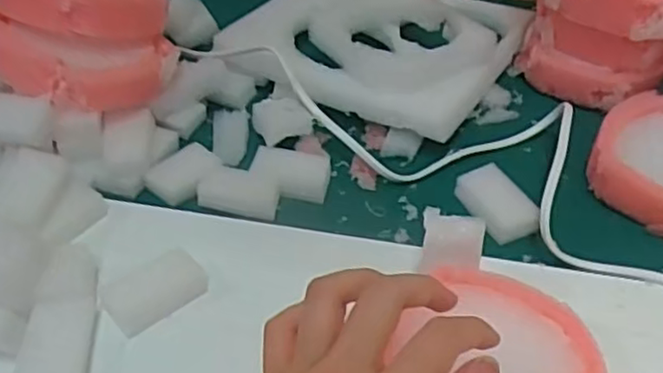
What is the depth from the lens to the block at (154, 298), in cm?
35.4
